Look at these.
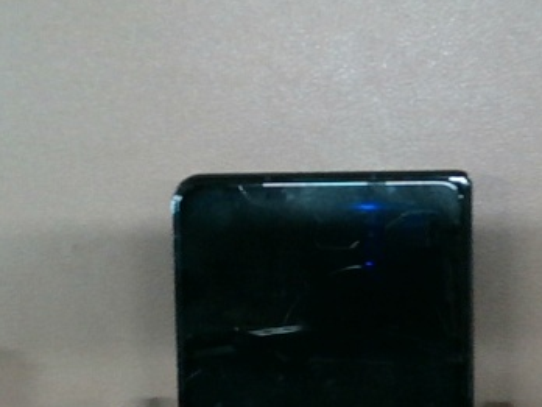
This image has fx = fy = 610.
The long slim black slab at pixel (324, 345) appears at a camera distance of 14 centimeters.
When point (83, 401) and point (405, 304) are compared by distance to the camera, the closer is point (405, 304).
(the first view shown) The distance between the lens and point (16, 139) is 16 centimeters.
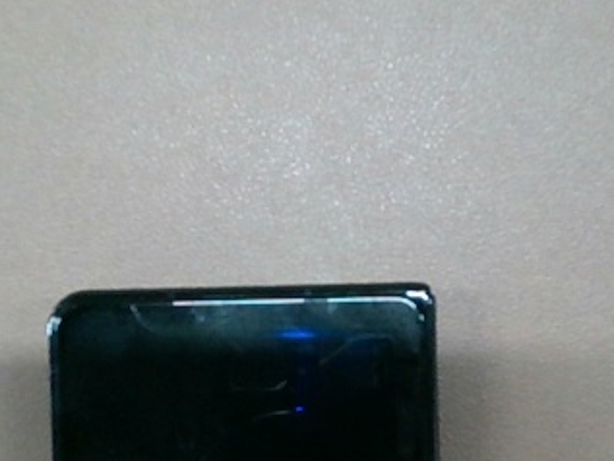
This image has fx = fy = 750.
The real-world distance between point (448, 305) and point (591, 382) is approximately 3 centimeters.
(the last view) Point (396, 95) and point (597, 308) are 6 centimeters apart.
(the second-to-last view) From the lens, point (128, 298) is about 16 centimeters away.
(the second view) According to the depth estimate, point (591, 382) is 14 centimeters from the camera.
